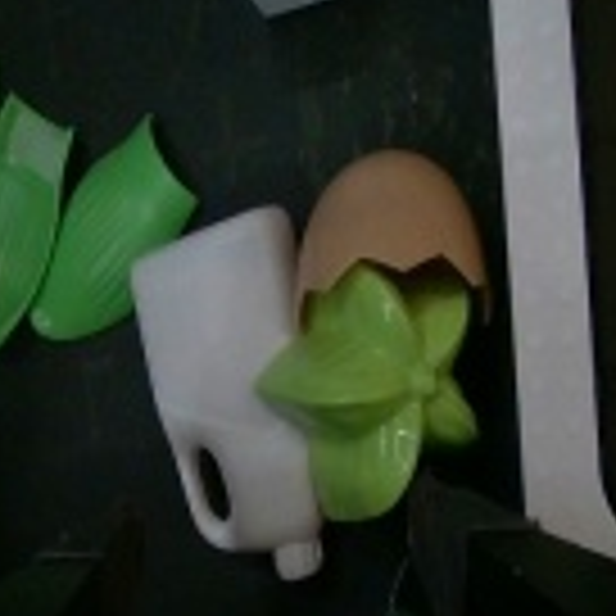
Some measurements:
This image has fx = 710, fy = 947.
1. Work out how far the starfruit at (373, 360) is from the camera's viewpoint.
151 mm from the camera.
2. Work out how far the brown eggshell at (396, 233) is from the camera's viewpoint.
151 mm from the camera.
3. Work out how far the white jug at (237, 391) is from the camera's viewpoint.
168 mm from the camera.
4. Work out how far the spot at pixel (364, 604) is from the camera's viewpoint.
183 mm from the camera.
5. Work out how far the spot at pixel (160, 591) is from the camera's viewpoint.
196 mm from the camera.
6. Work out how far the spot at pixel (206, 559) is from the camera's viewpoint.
193 mm from the camera.
